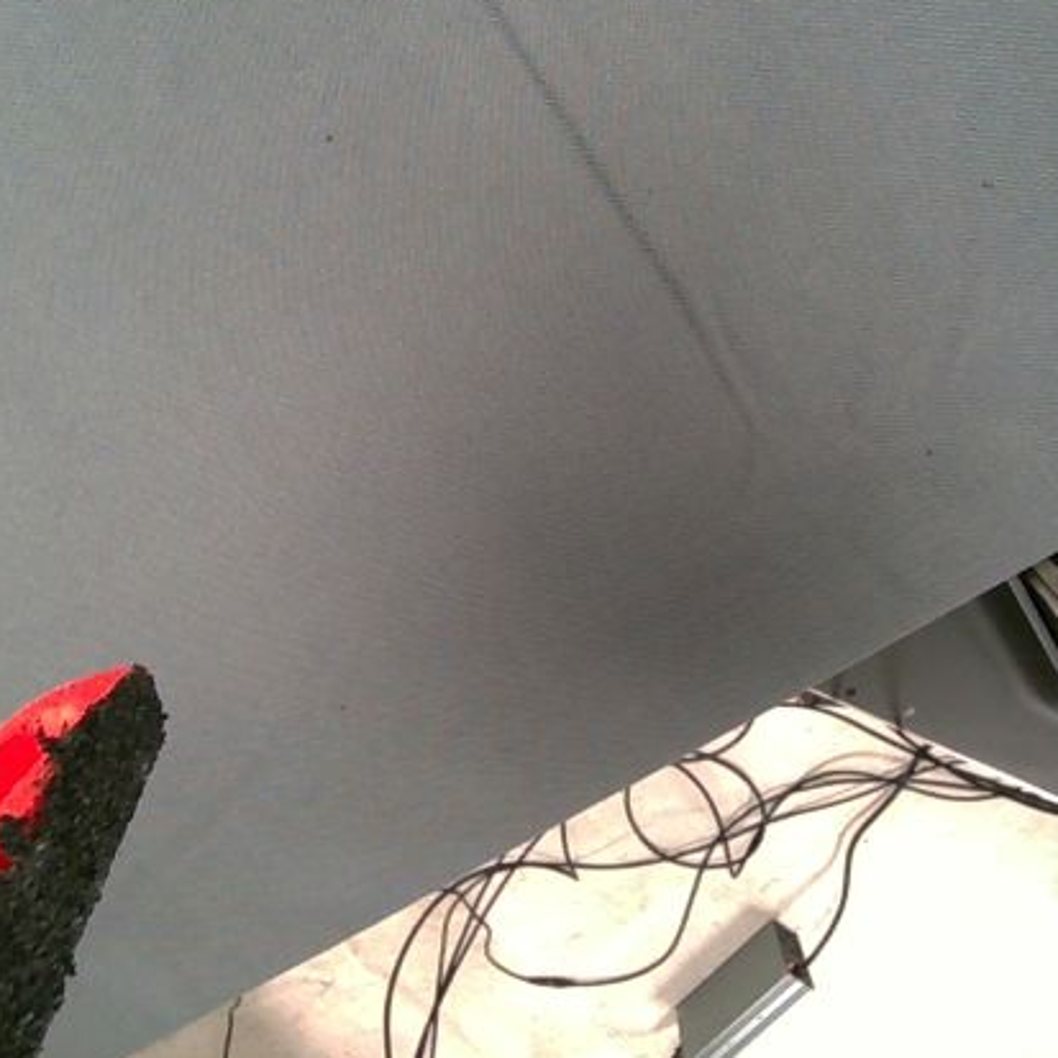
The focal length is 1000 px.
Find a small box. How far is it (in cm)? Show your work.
Pixel: (749, 992)
Edges: (715, 972), (765, 1027)
Span in pixels = sqrt((765 - 715)**2 + (1027 - 972)**2) = 74 px
True span ~ 9.7 cm
Depth = focal length * true span / span in pixels = 1000 * 9.7 / 74 = 131.1 cm
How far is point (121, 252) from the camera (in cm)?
21.7
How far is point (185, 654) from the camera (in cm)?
25.0
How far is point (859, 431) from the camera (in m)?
0.235
